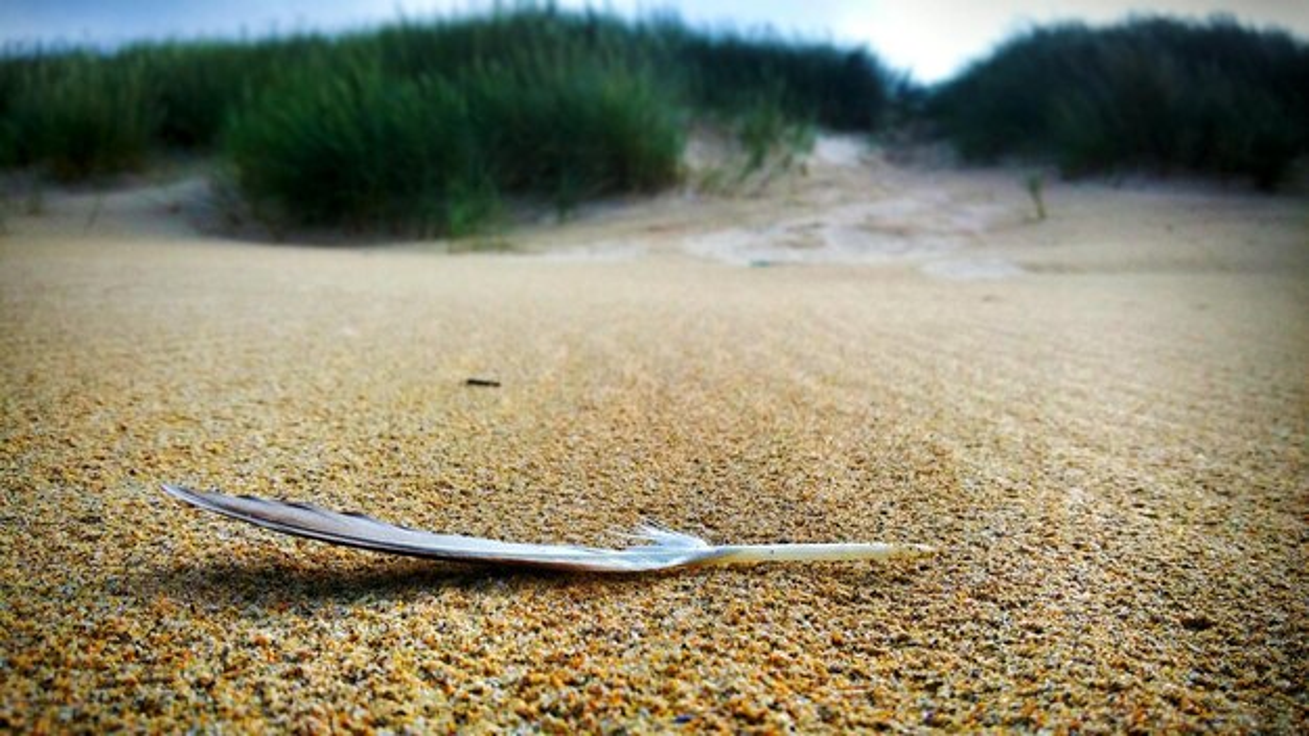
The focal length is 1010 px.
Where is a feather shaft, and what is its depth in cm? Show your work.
Location: (515, 555)
Endpoints: (164, 486), (929, 548)
Span in the image = sqrt((929 - 164)^2 + (548 - 486)^2) = 768 px
Real span ≈ 13.0 cm
Distance = focal length * real span / span in the image = 1010 * 13.0 / 768 = 17.1 cm
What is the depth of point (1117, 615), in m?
0.169
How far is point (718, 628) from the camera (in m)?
0.167
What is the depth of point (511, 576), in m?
0.171
